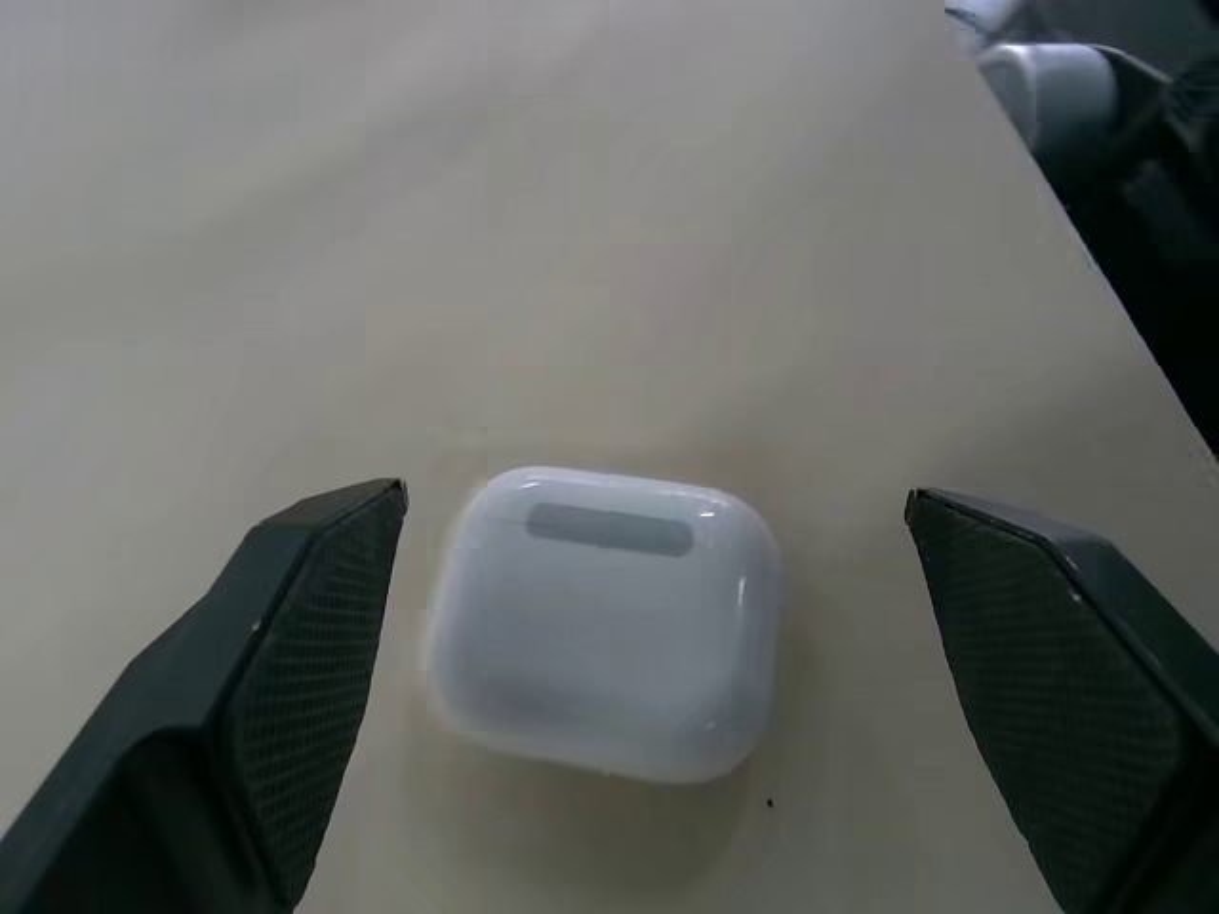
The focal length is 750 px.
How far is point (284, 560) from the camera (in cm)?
7.0
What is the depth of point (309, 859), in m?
0.07
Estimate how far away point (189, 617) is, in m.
0.07
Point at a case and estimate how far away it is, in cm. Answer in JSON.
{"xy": [608, 617], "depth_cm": 11.6}
